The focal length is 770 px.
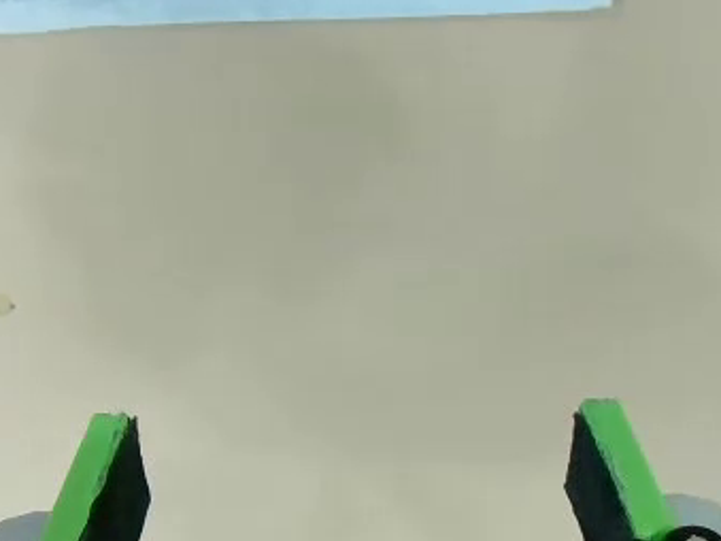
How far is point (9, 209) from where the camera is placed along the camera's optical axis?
42.6cm

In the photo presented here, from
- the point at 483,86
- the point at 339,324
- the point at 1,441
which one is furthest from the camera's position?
the point at 1,441

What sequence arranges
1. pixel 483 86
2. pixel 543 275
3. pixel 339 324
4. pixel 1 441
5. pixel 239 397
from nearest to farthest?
pixel 483 86
pixel 543 275
pixel 339 324
pixel 239 397
pixel 1 441

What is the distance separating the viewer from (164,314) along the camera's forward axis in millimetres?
437

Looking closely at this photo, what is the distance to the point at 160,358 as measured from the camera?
452mm

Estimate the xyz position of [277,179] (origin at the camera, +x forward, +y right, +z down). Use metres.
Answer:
(0.389, -0.042, -0.046)

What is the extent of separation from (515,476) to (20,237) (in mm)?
328

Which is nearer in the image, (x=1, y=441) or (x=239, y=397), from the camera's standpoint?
(x=239, y=397)

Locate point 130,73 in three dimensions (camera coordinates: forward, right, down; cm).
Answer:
(37.8, -11.9, -10.0)

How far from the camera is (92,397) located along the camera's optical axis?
0.475m

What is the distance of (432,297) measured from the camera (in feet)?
1.322

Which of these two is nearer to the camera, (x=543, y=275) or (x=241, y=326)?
(x=543, y=275)

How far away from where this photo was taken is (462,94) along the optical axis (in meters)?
0.355

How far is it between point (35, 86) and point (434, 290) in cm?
24.4

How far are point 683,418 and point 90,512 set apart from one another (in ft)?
1.245

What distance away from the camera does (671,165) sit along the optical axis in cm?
35.1

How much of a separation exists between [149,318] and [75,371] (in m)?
0.075

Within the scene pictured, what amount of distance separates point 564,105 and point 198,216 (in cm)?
19.7

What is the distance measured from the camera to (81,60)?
1.243 ft

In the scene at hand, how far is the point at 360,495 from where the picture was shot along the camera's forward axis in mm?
471

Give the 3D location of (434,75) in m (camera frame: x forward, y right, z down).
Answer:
(0.353, 0.035, -0.091)

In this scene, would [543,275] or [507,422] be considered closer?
[543,275]

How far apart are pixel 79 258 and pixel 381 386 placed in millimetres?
189
